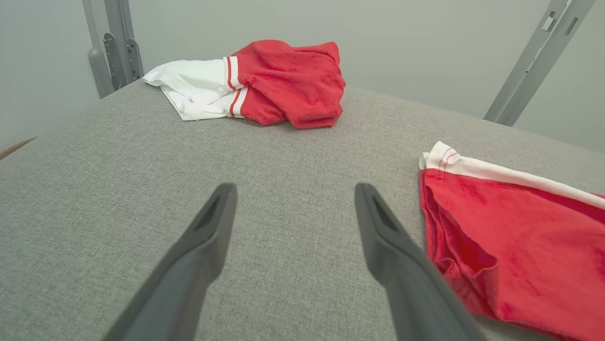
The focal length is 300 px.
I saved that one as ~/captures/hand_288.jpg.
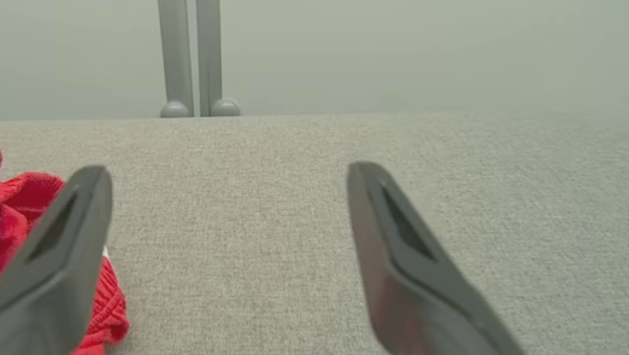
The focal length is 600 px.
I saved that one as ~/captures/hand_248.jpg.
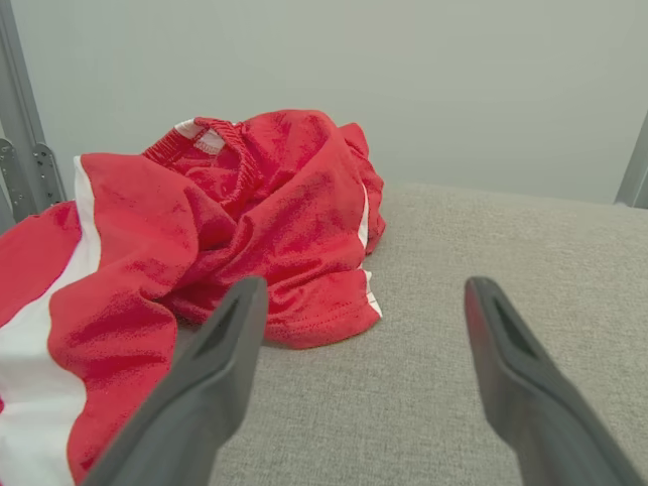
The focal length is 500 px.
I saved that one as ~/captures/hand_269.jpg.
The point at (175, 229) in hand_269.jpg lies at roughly 242 mm from the camera.
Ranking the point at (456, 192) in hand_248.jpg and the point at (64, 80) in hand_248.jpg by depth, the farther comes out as the point at (64, 80) in hand_248.jpg.
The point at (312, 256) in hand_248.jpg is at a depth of 320 mm.
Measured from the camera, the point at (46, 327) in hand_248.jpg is 77 mm away.
